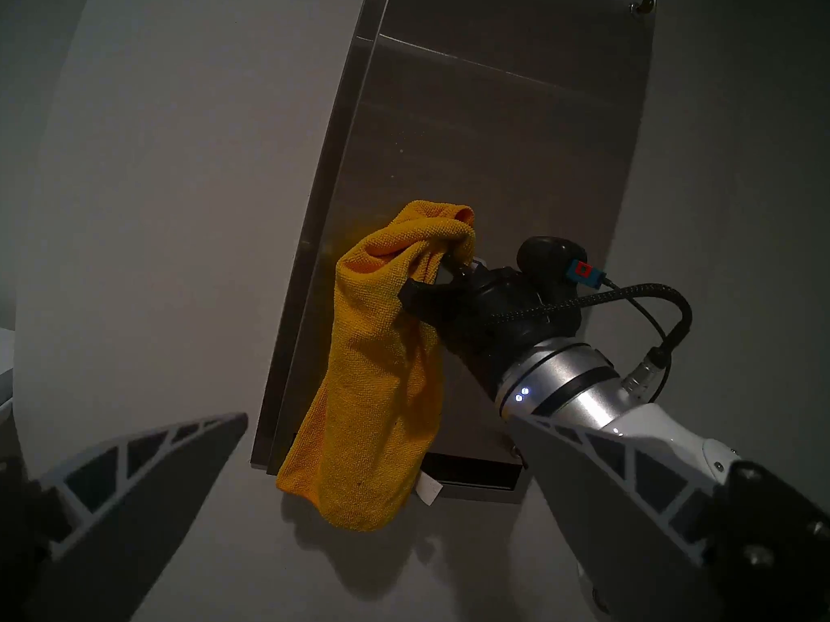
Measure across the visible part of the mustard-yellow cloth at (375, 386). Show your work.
Real span ≈ 29.2 cm
Edge pixels: (337, 525), (427, 201)
Span in the image = √((427 - 337)² + (525 - 201)²) = 336 px
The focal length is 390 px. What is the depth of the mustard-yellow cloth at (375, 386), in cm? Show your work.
Distance from the camera = focal length × real span / span in the image = 390 × 29.2 / 336 = 33.9 cm
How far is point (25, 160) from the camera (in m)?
0.56
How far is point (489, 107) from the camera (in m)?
0.36
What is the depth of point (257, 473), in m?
0.44
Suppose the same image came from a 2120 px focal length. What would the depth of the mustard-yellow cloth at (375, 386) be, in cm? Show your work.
Distance from the camera = focal length × real span / span in the image = 2120 × 29.2 / 336 = 184.2 cm
